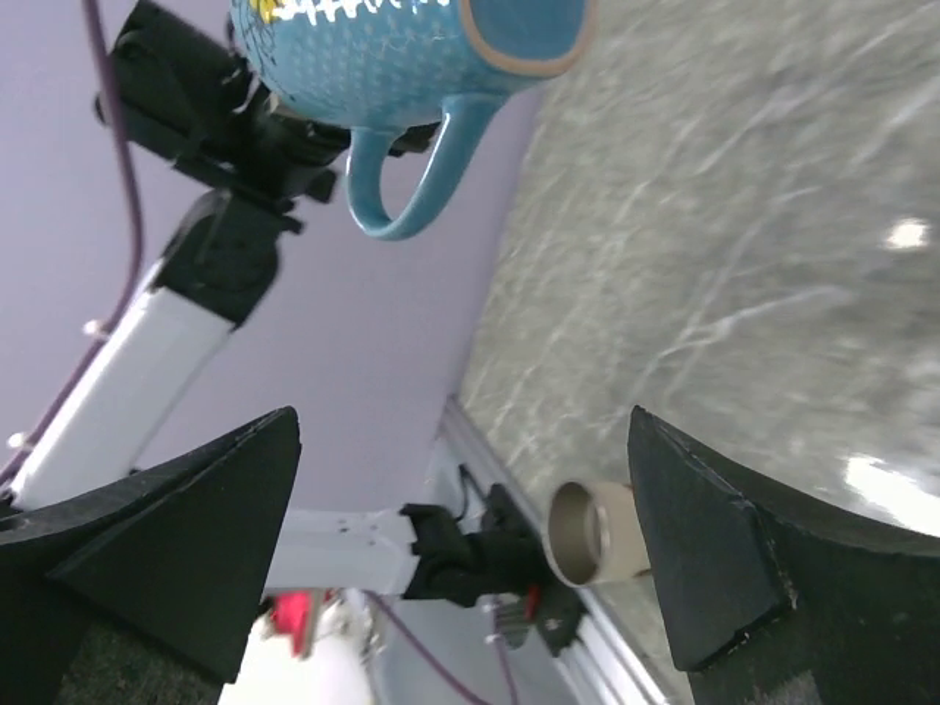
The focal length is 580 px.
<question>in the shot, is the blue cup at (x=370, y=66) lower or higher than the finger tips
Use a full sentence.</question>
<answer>In the shot, the blue cup at (x=370, y=66) appears higher than the finger tips.</answer>
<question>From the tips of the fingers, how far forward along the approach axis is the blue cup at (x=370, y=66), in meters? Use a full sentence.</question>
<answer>Along the gripper's pointing direction, the blue cup at (x=370, y=66) lies ahead of the fingertips by 0.083 meters.</answer>
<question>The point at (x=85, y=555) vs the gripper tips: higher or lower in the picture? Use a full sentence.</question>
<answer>In the picture, the point at (x=85, y=555) appears lower than the gripper tips.</answer>
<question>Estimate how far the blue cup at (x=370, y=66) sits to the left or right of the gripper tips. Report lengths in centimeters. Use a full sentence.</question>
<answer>The TCP must translate sideways to align with the blue cup at (x=370, y=66), by 2.6 centimeters to the left.</answer>
